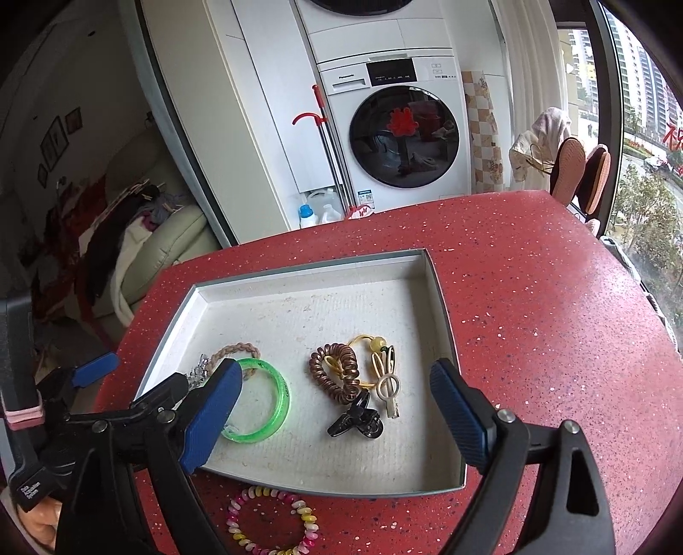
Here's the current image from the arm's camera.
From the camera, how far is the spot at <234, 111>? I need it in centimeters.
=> 70.8
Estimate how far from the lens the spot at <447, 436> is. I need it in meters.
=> 0.149
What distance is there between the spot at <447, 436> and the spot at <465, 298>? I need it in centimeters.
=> 13.5
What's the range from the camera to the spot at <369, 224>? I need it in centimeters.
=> 37.4
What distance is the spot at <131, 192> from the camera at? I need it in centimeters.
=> 89.5
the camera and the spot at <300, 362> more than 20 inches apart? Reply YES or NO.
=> NO
